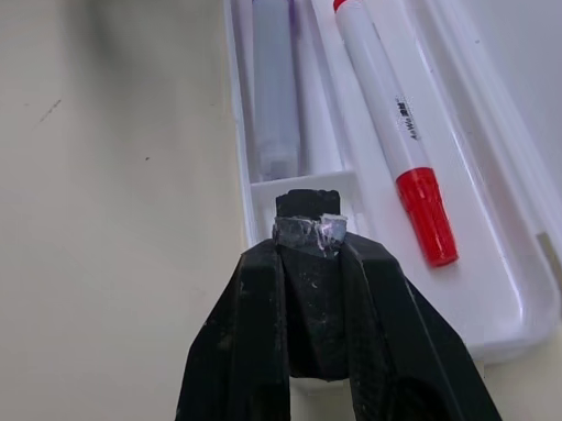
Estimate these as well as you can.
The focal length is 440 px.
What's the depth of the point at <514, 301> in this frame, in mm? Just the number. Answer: 141
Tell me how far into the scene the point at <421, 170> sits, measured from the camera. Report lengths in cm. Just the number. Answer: 15.3
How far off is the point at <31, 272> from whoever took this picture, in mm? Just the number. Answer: 154
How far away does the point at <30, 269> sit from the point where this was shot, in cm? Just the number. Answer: 15.4
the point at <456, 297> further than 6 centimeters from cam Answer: yes
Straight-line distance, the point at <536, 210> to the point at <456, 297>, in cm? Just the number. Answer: 3.8
